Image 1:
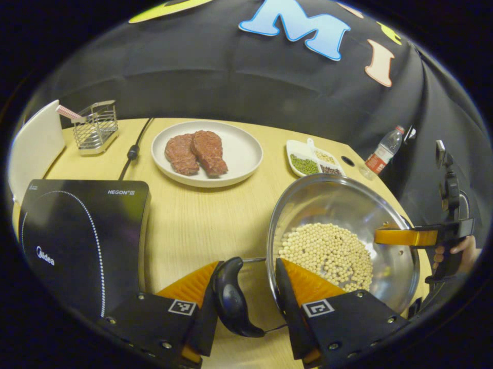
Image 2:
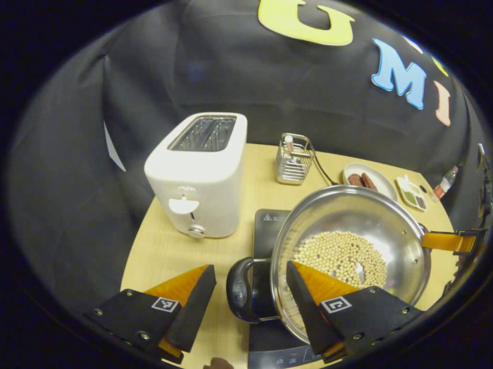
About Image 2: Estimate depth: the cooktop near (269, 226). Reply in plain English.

27.9 cm, roughly.

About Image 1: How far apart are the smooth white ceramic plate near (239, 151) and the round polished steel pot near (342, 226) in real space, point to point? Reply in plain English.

Just about 25.6 cm.

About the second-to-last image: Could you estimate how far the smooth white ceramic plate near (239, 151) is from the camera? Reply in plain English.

33.6 cm from the camera.

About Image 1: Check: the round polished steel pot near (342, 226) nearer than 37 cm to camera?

yes

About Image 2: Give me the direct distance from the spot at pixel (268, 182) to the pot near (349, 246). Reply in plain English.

Looks like 26.8 cm.

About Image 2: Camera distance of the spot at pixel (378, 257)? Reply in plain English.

Its depth is about 19.6 cm.

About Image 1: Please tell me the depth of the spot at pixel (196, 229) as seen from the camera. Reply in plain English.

Somewhere near 20.2 cm.

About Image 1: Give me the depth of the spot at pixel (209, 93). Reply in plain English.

39.8 cm.

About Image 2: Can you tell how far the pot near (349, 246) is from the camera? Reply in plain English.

Its depth is about 22.5 cm.

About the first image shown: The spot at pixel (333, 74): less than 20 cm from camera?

no

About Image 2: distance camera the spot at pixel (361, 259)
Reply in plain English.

20.3 cm or so.

